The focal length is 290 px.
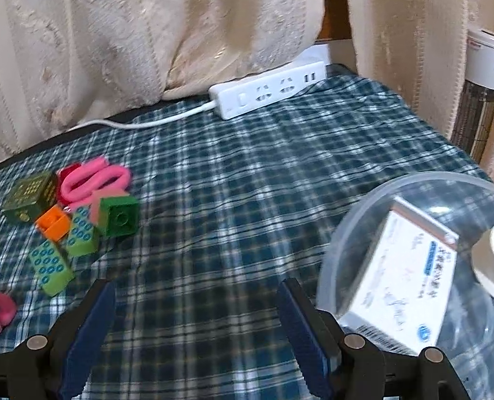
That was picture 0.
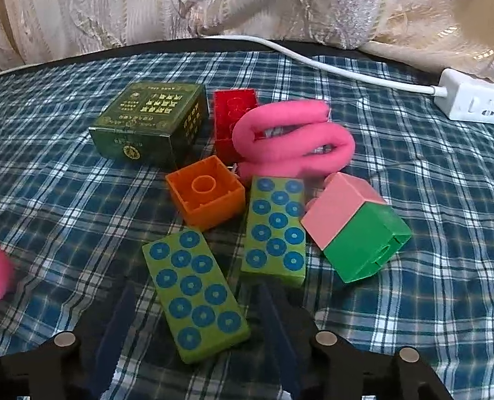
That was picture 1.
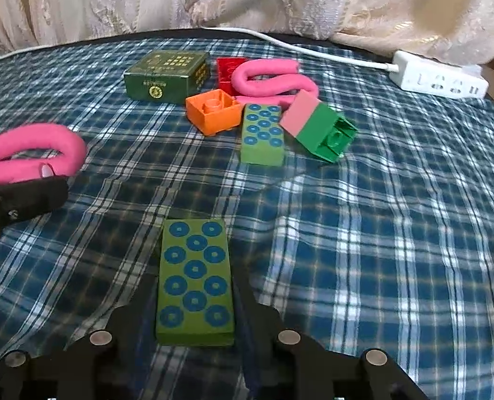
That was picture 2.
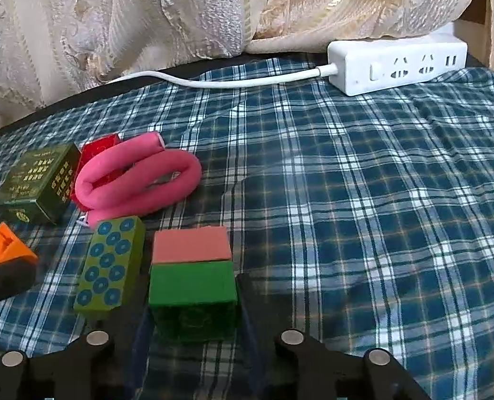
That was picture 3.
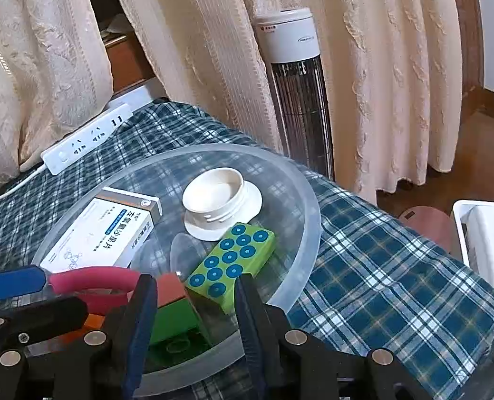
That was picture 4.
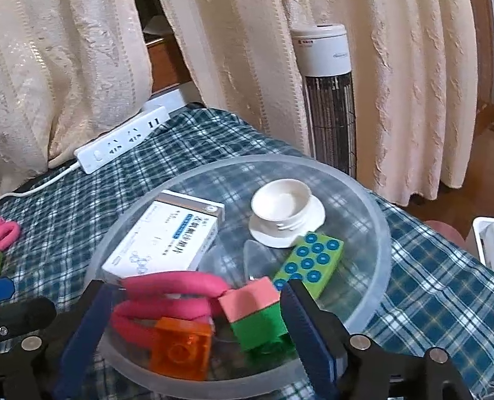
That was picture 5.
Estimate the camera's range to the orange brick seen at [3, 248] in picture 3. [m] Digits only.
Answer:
0.117
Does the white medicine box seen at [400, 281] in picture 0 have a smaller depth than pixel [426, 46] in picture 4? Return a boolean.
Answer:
true
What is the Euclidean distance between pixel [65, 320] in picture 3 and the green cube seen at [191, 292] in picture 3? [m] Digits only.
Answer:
0.094
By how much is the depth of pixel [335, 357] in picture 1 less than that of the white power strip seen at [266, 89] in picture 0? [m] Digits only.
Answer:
0.321
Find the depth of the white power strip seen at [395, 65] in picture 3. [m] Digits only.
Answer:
0.228
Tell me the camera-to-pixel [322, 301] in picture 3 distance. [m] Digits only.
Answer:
0.126
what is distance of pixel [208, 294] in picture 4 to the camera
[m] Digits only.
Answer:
0.160
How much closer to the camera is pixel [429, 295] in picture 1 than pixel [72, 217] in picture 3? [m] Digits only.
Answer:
0.060
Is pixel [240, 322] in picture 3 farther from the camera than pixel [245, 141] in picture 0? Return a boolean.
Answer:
false
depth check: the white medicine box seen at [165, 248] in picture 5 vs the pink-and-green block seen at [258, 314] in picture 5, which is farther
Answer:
white medicine box
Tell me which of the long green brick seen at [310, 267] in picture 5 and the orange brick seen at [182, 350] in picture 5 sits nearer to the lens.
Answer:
orange brick
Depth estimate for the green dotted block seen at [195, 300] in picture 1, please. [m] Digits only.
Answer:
0.116
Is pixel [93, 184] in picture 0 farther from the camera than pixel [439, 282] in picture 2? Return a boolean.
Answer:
true
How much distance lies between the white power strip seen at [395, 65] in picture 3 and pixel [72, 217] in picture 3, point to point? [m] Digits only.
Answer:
0.306
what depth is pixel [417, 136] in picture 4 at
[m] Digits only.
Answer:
1.016
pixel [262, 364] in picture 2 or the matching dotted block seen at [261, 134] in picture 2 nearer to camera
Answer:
pixel [262, 364] in picture 2
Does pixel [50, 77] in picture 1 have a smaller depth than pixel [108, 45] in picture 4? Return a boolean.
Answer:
true
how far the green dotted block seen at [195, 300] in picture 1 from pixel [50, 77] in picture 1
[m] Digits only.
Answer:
0.402
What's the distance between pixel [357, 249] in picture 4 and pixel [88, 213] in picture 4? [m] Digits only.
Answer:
0.215
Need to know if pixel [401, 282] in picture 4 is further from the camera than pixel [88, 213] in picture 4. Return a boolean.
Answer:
false
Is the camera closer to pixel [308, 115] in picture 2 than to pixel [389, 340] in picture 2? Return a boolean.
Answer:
false
